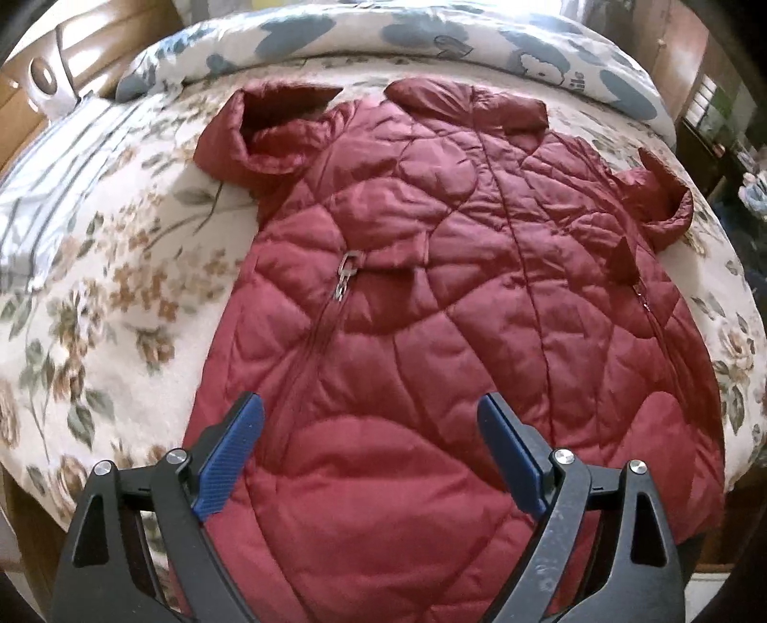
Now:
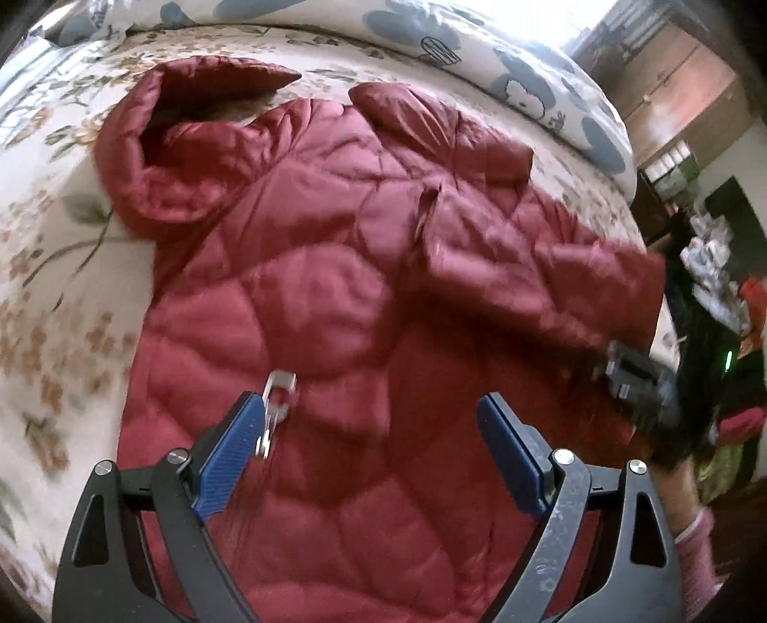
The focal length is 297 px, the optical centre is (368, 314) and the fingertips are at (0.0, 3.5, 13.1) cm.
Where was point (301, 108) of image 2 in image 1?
[347, 106]
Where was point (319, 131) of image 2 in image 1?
[362, 116]
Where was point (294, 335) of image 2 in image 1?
[359, 222]
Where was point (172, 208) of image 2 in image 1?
[269, 168]
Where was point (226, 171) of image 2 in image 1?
[303, 146]
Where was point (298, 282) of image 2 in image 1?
[361, 196]
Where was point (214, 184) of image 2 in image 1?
[296, 155]
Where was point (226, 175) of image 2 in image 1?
[303, 149]
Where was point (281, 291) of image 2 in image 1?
[349, 203]
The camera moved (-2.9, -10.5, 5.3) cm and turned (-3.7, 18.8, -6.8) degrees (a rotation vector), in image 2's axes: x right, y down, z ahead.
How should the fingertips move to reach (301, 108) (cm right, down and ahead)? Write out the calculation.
In image 1: (347, 106)
Lens distortion: too large to triangulate
Depth: about 22.7 cm
Right of the camera: about -6.4 cm
Down from the camera: about -19.6 cm
From the fingertips = (right, down, depth) - fingertips = (-6.4, -19.6, 22.7) - (0.0, 3.5, 13.1) = (-6.4, -23.1, 9.6) cm
Is that point where the fingertips would close? no
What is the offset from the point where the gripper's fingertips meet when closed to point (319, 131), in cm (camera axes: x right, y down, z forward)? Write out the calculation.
In image 1: (362, 116)
Lens distortion: too large to triangulate
Depth: about 22.1 cm
Right of the camera: about -4.4 cm
Down from the camera: about -16.0 cm
From the fingertips = (right, down, depth) - fingertips = (-4.4, -16.0, 22.1) - (0.0, 3.5, 13.1) = (-4.4, -19.5, 9.0) cm
Is that point where the fingertips would close? no
